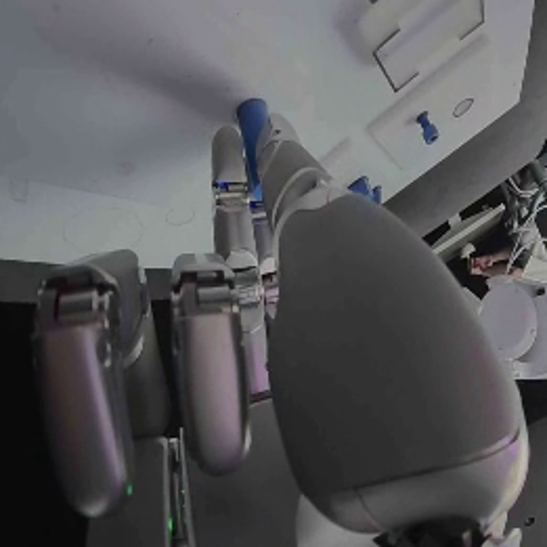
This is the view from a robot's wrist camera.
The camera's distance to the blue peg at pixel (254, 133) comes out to 12.7 centimeters.
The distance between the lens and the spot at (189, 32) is 9.5 centimeters.
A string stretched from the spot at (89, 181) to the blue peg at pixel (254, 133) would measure 9.7 centimeters.
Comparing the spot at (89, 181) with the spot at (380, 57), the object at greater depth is the spot at (89, 181).
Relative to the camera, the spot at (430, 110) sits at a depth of 19.0 centimeters.
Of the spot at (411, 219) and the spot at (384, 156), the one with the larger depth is the spot at (411, 219).
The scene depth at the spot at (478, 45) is 13.7 centimeters.
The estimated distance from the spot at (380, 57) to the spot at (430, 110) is 10.5 centimeters.
